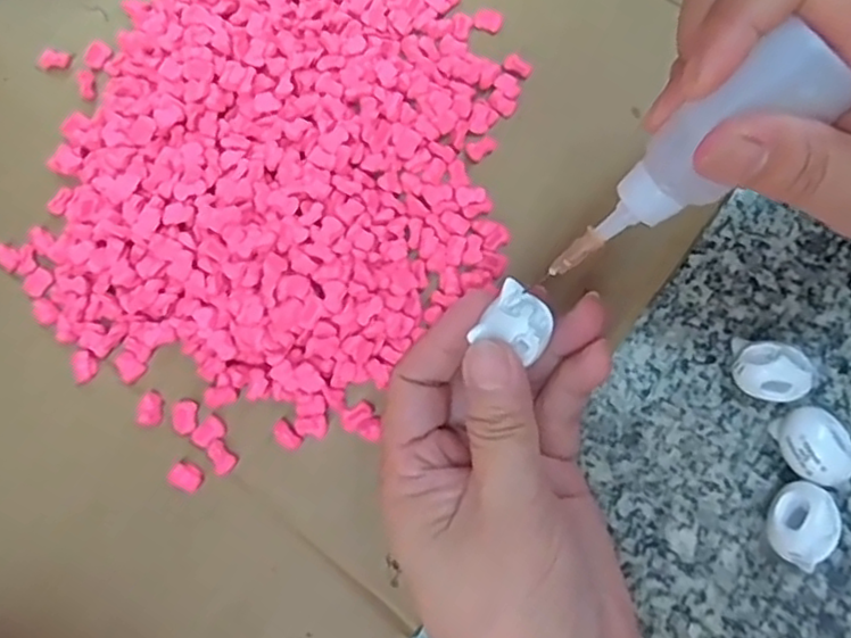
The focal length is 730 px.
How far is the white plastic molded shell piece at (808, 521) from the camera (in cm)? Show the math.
Edge pixels: (804, 481), (804, 572)
Real size: about 3.1 cm
Size in pixels = 572 - 481 = 91 px
Depth = focal length * real size / size in pixels = 730 * 3.1 / 91 = 24.9 cm
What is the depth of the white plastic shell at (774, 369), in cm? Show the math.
Edge pixels: (731, 373), (817, 373)
Real size: about 3.1 cm
Size in pixels = 817 - 731 = 86 px
Depth = focal length * real size / size in pixels = 730 * 3.1 / 86 = 26.3 cm
